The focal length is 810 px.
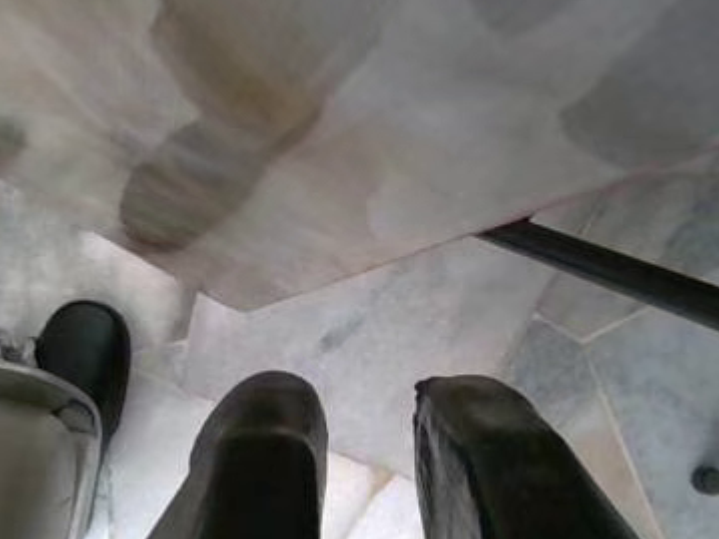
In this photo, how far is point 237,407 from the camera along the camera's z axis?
0.295ft

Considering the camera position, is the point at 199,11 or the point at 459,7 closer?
the point at 459,7

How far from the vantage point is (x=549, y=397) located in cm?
68.6

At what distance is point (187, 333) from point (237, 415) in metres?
0.560

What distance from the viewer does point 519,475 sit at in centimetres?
7.2

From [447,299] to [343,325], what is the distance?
90 millimetres

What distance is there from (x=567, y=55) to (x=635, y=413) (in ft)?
2.222

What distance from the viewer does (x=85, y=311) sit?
0.597 meters

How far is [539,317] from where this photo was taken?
0.684 metres

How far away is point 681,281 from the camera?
1.237 feet

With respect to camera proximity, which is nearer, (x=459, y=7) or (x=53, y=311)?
(x=459, y=7)

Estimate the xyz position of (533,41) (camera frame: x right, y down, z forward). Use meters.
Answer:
(0.017, -0.022, 0.080)

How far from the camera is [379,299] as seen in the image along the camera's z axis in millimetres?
659

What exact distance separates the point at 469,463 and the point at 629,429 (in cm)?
67.8

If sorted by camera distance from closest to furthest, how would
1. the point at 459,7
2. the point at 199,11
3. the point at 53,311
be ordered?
the point at 459,7 < the point at 199,11 < the point at 53,311

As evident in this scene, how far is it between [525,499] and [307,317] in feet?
1.912

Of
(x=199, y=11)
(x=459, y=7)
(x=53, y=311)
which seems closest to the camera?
(x=459, y=7)

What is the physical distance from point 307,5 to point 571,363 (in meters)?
0.637

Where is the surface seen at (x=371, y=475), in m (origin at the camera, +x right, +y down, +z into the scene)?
(0.011, 0.171, 0.658)

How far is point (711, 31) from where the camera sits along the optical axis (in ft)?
0.223

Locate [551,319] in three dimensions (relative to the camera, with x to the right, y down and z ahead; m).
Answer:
(0.164, 0.042, 0.686)

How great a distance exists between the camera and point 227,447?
0.073 m
